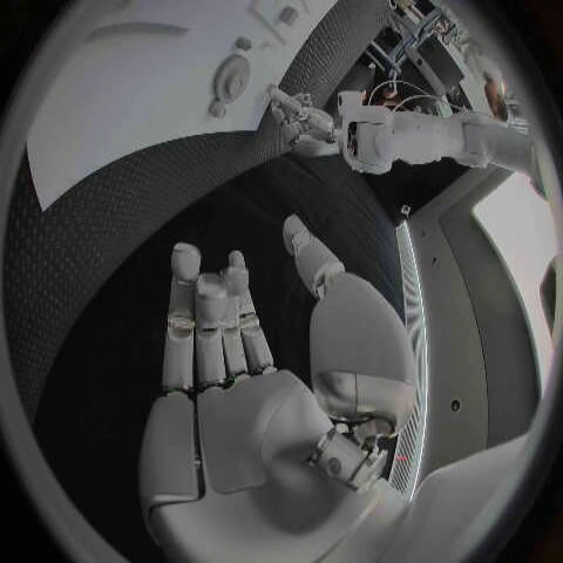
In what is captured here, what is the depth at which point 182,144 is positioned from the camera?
172 mm

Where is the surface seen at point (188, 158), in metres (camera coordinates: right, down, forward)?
(-0.143, -0.158, 0.204)

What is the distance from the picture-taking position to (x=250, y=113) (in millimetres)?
242

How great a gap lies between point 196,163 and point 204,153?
0.82 inches

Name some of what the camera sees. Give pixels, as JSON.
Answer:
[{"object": "board", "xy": [116, 106]}]

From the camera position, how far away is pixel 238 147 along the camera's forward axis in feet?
1.014

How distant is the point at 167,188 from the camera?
0.667 ft

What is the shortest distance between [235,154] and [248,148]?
1.98 inches

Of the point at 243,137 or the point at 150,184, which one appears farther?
the point at 243,137

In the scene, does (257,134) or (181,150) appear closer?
(181,150)

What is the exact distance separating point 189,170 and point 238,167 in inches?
7.35

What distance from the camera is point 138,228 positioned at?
19.2 cm

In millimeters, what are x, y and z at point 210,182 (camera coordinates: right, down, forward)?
(-150, -177, 313)

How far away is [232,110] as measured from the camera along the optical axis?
0.661ft

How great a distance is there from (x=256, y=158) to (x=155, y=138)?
1.195 feet

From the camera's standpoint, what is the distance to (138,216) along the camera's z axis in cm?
17.8

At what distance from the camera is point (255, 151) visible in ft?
1.292
